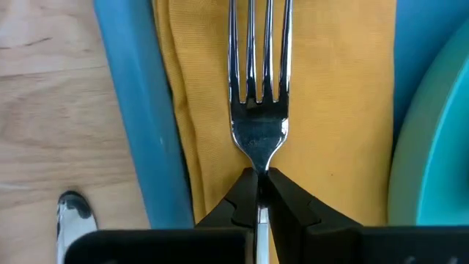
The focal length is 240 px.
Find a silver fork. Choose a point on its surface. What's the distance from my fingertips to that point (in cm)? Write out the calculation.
Where the fingertips would meet: pixel (258, 176), depth ≈ 11.0 cm
Silver fork: pixel (259, 116), depth ≈ 10.3 cm
Forward = object depth − fingertip depth = 10.3 − 11.0 = -0.7 cm
Right of the fingertips ≈ 0.0 cm
Down from the fingertips ≈ -2.7 cm
Total distance = √(forward² + right² + down²) = √((-0.7)² + 0.0² + (-2.7)²) = 2.8 cm
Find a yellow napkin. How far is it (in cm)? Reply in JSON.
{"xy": [333, 157], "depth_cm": 12.5}
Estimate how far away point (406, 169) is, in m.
0.13
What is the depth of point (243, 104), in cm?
10.3
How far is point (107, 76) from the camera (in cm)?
9.2
